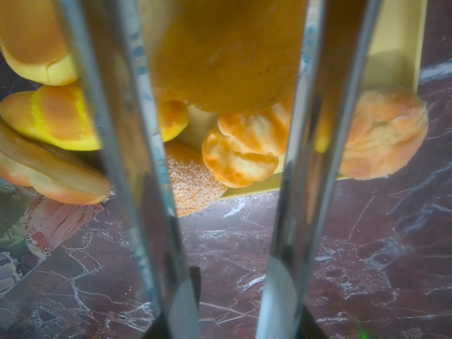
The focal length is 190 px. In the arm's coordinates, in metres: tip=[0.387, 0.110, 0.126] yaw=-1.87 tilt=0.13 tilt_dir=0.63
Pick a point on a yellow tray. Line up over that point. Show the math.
Yellow tray: pixel (394, 59)
Going straight down, the gripper lands at: (245, 175)
Gap right in the picture ≈ 0.109 m
Gap up in the picture ≈ 0.099 m
Picture right, in the arm's axes = (cos(yaw), sin(yaw)) = (cos(-1.87), sin(-1.87)) = (-0.295, -0.956)
Picture up, in the arm's axes = (-sin(yaw), cos(yaw)) = (0.956, -0.295)
Move = gap right × picture right + gap up × picture up = 0.109 × (-0.295, -0.956) + 0.099 × (0.956, -0.295) = (0.062, -0.133) m
New position = tip + move = (0.387, 0.110) + (0.062, -0.133) = (0.449, -0.023) m
Length of the move = √(0.062² + (-0.133)²) = 0.147 m
Already lined up (within 0.02 m)? 0.147 ≥ 0.02, so no
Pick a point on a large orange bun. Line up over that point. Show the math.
Large orange bun: pixel (34, 166)
Going straight down, the gripper lands at: (245, 175)
Gap right in the picture ≈ -0.141 m
Gap up in the picture ≈ 0.033 m
Picture right, in the arm's axes = (cos(yaw), sin(yaw)) = (cos(-1.87), sin(-1.87)) = (-0.295, -0.956)
Picture up, in the arm's axes = (-sin(yaw), cos(yaw)) = (0.956, -0.295)
Move = gap right × picture right + gap up × picture up = -0.141 × (-0.295, -0.956) + 0.033 × (0.956, -0.295) = (0.073, 0.125) m
New position = tip + move = (0.387, 0.110) + (0.073, 0.125) = (0.460, 0.235) m
Length of the move = √(0.073² + 0.125²) = 0.145 m
Already lined up (within 0.02 m)? 0.145 ≥ 0.02, so no
